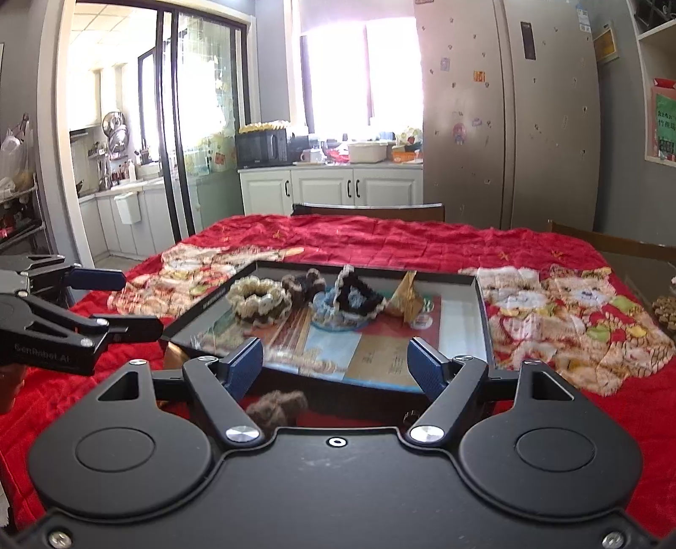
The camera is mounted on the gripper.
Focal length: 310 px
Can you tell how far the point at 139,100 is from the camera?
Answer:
approximately 293.5 cm
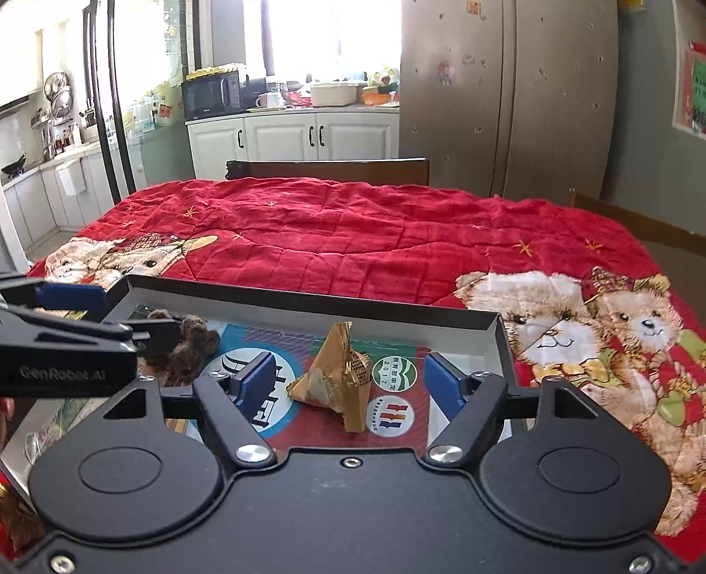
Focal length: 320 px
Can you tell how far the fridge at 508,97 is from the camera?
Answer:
approximately 102.1 cm
